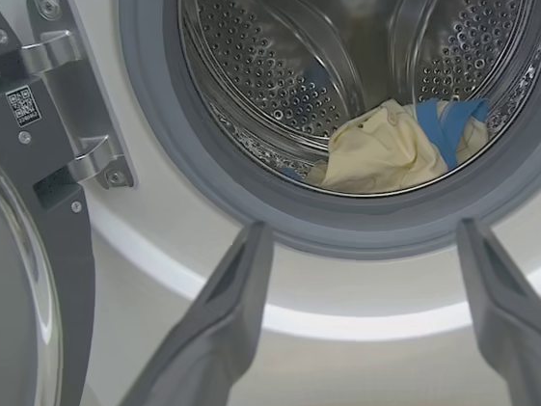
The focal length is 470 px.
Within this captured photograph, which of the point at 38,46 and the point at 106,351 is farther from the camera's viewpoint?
the point at 106,351

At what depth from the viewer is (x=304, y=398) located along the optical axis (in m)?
0.46

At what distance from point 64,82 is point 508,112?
0.32 m

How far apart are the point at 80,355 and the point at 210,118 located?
187 millimetres

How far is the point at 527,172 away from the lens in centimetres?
34.1

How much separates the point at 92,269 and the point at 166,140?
0.10 m

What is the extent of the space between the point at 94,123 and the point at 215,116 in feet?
0.29

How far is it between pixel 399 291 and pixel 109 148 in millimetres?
262

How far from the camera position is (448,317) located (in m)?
0.40

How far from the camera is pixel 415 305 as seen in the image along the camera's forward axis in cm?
41.6

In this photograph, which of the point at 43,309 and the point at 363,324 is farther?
the point at 363,324

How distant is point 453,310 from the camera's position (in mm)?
405

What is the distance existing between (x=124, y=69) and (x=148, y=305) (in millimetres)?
189

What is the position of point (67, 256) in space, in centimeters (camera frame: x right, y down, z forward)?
(-12.4, 3.3, 32.0)

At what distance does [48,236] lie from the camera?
30.6 centimetres

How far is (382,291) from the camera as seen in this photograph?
0.41 metres

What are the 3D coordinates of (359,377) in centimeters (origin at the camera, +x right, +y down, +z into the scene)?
(8.2, 16.1, 43.4)

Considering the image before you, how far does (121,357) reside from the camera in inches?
17.52

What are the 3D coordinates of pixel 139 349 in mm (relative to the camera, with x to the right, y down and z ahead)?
(-111, 126, 437)

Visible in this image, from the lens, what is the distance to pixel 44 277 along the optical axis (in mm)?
300
